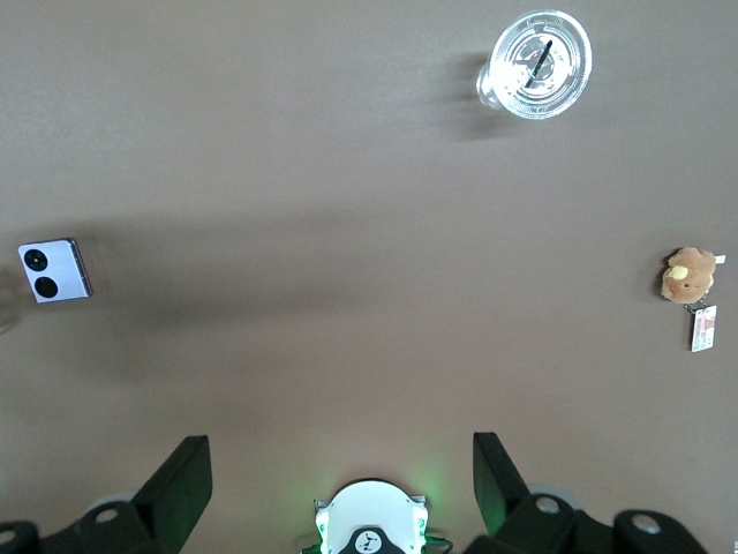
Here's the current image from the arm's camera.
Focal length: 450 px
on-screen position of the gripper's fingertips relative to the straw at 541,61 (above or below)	below
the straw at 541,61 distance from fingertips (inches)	15.8
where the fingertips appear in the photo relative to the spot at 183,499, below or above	above
